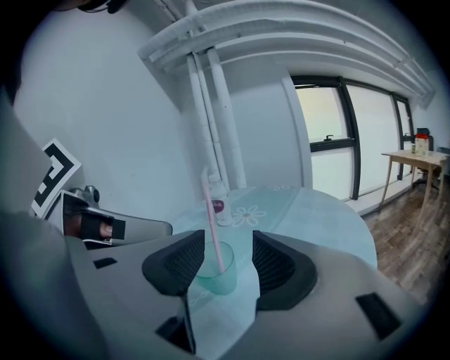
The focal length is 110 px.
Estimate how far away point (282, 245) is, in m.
0.069
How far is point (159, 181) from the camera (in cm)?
63.9
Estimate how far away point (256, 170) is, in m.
0.933
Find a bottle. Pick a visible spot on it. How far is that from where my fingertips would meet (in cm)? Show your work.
Where the fingertips would meet: at (219, 229), depth: about 10.7 cm
Bottle: at (219, 197), depth: about 35.5 cm
Forward = object depth - fingertip depth = 35.5 - 10.7 = 24.8 cm
Right of the fingertips: about -1.4 cm
Down from the fingertips: about 0.7 cm
Total distance = sqrt(forward^2 + right^2 + down^2) = sqrt(24.8^2 + (-1.4)^2 + 0.7^2) = 24.8 cm
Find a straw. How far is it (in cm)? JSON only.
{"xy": [216, 247], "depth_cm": 16.5}
